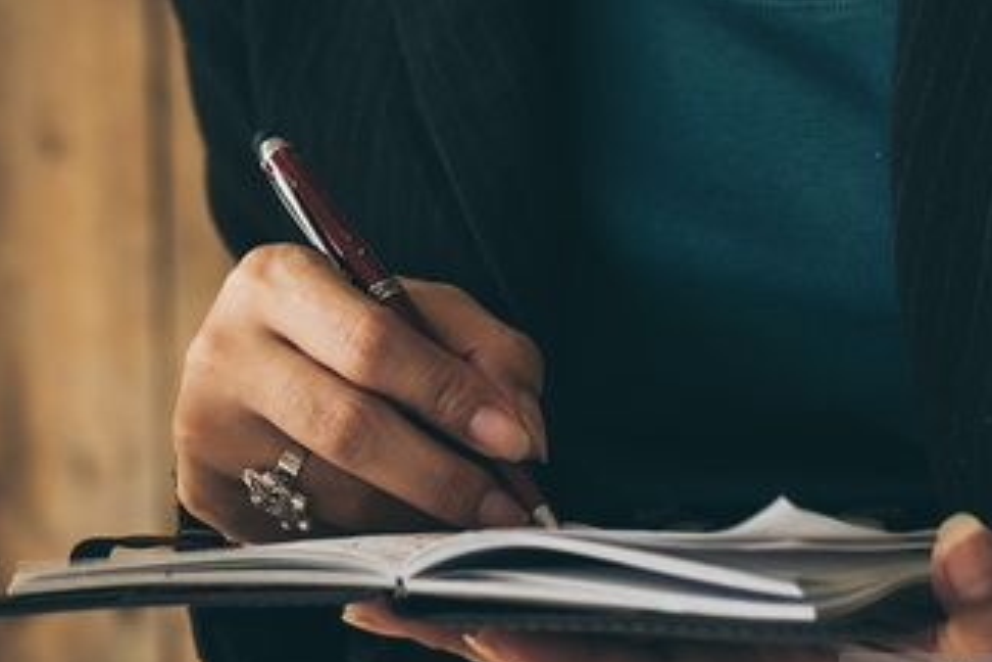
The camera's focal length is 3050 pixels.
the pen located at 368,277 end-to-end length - 6 inches.
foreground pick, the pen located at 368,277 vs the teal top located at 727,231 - The pen.
